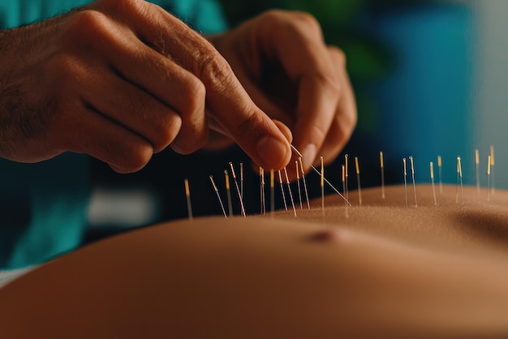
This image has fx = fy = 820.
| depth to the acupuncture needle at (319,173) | 14.2 inches. |
